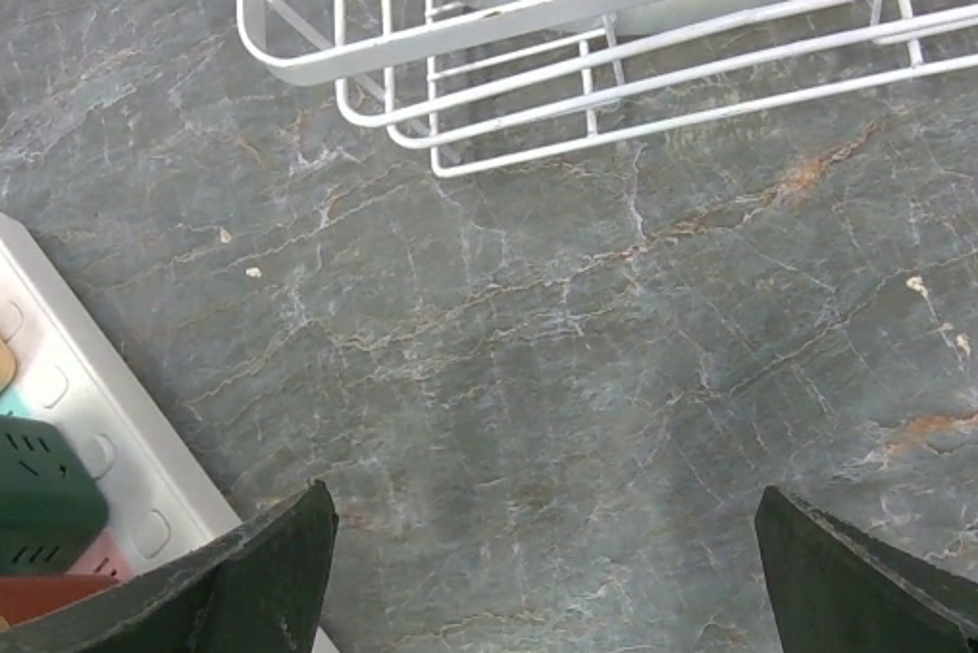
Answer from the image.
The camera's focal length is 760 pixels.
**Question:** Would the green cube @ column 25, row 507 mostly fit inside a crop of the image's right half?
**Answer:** No.

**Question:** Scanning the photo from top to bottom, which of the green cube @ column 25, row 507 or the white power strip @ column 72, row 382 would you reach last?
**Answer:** The green cube.

